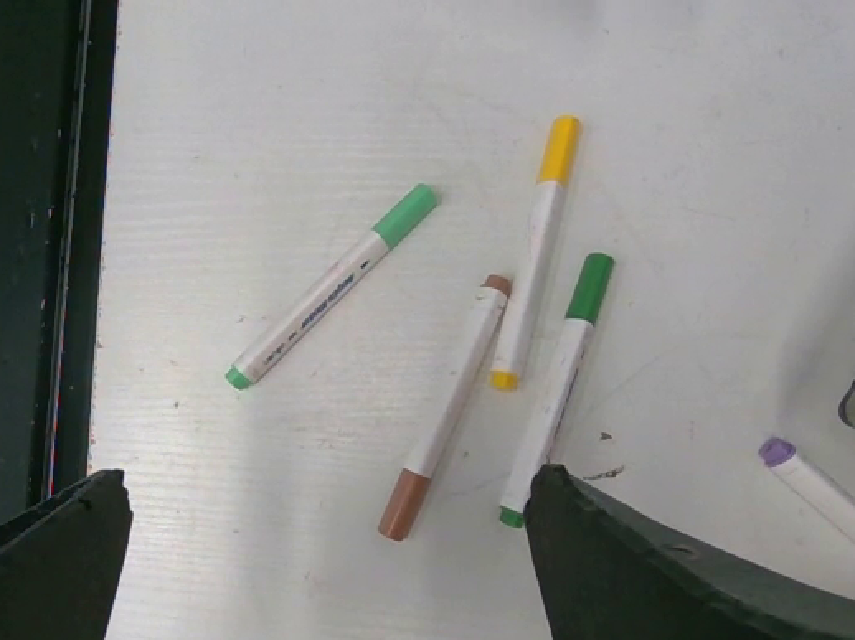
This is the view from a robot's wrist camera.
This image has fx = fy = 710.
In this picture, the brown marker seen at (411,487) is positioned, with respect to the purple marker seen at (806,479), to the left.
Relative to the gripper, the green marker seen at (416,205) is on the right.
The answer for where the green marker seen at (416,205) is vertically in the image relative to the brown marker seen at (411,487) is up.
